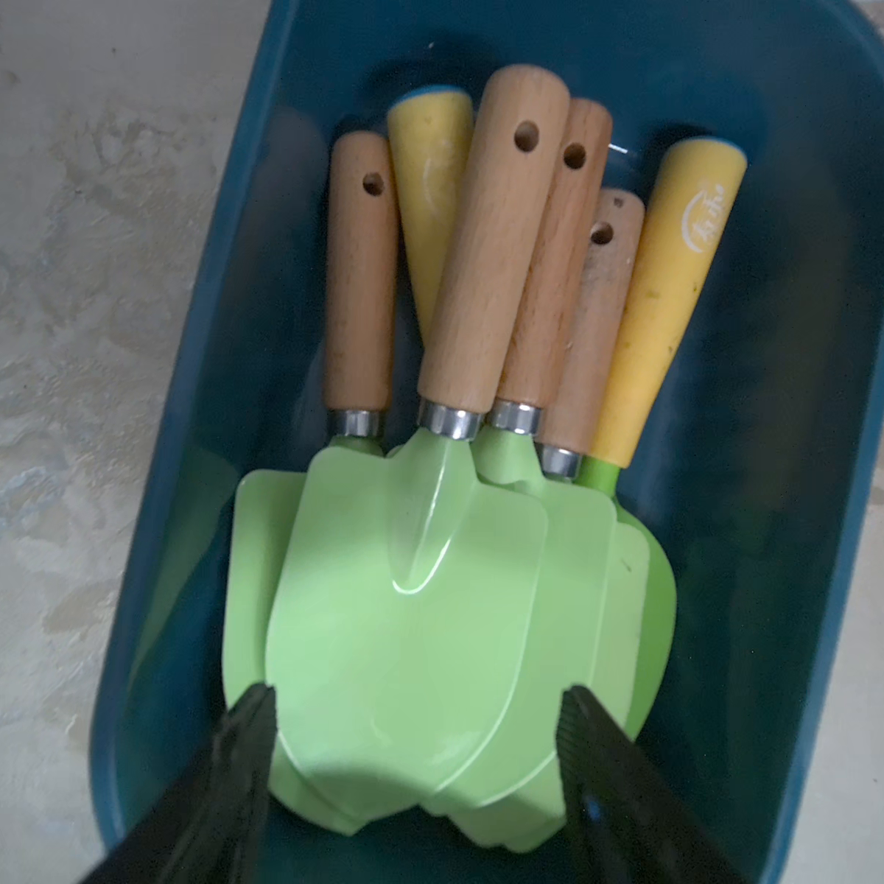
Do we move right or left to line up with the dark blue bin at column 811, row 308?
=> Right.
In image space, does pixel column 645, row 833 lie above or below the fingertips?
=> Pixel column 645, row 833 appears below the fingertips in the image.
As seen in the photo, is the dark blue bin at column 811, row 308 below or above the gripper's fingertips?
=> The dark blue bin at column 811, row 308 appears above the gripper's fingertips in the photo.
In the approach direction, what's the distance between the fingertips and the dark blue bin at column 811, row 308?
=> About 7.9 cm.
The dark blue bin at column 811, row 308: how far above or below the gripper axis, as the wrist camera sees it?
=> Go 5.3 cm up.
